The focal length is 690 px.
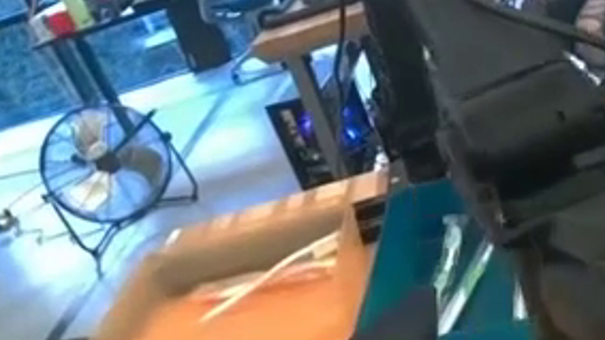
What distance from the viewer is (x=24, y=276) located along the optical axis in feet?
11.720

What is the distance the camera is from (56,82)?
16.437ft

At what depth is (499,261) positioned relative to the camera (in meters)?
0.650

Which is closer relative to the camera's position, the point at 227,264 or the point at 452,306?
the point at 452,306

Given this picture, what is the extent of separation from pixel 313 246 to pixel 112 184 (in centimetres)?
295.2

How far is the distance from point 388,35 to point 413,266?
24.6 cm

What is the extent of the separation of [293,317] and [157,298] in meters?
0.222

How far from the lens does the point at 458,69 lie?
0.321 m

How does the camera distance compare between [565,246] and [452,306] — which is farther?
[452,306]

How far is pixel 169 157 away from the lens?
3.618 metres

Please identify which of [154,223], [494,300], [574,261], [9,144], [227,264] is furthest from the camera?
[9,144]

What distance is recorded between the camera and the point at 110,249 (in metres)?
3.487

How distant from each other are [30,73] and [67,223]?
174.3cm

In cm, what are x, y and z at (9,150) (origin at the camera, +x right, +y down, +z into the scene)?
(-184.6, -11.7, 500.2)

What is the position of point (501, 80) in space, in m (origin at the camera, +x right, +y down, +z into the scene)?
(0.091, -0.041, 0.309)

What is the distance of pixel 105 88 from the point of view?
4.886 meters

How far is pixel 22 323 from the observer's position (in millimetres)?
3109

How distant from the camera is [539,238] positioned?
0.903ft

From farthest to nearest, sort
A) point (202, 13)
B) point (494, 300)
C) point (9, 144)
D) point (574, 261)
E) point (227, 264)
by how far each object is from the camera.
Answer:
point (9, 144), point (202, 13), point (227, 264), point (494, 300), point (574, 261)

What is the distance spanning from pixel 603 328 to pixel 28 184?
186.81 inches

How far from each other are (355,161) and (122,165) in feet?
5.274

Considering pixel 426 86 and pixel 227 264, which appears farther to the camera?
pixel 227 264

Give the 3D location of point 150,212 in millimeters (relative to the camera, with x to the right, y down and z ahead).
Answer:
(-708, 212, 3598)
